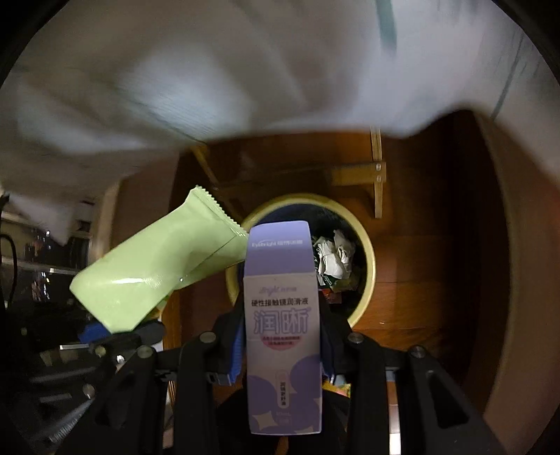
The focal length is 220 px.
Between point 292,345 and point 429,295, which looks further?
point 429,295

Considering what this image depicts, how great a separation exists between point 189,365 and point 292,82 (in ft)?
0.353

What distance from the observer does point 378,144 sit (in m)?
0.330

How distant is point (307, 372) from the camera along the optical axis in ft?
0.256

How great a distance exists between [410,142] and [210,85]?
0.595 meters

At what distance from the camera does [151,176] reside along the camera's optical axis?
1.986 ft

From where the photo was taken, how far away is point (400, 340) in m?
0.425

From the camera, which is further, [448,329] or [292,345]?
[448,329]

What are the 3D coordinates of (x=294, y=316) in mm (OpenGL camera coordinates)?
(6, -33, -87)

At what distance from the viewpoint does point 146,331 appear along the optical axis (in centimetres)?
10.5

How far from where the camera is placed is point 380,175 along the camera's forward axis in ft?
1.197

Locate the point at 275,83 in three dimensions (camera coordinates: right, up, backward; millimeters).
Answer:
(-2, 60, -66)

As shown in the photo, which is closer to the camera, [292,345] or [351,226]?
[292,345]

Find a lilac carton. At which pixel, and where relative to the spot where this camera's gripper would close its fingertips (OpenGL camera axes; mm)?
(281, 300), offset (-1, 10, 39)

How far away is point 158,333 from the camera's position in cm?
11.2

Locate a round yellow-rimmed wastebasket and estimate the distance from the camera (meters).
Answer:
[368, 252], 0.275 meters

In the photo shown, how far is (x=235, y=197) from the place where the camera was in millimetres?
489

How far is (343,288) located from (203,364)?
35.6 centimetres

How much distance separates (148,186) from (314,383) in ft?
2.399
